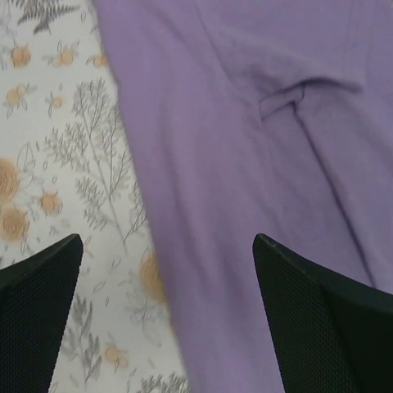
side-to-side offset of the fabric seen at (288, 97) from fingertips
I need it in inches. Answer: right: 3.9 in
Depth to the fabric seen at (288, 97), please. I need it in inches. Answer: approximately 10.4 in
